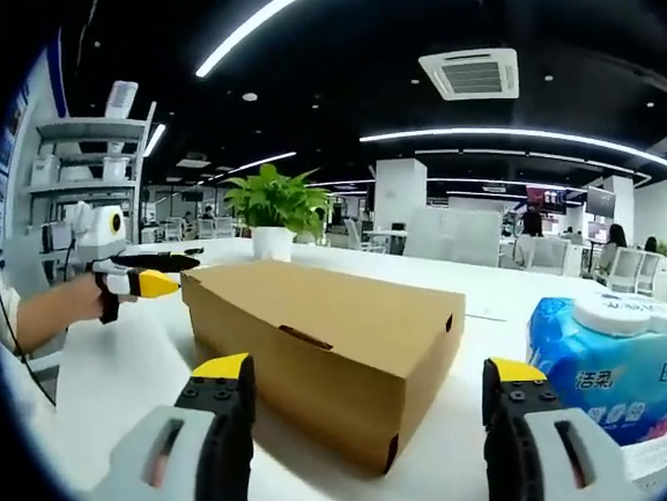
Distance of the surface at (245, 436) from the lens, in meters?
0.07 meters
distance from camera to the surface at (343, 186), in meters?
5.44 meters
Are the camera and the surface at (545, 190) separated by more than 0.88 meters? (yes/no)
yes
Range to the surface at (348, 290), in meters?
0.22 meters
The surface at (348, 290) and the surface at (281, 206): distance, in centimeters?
58 centimeters
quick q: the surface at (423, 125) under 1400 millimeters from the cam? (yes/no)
no
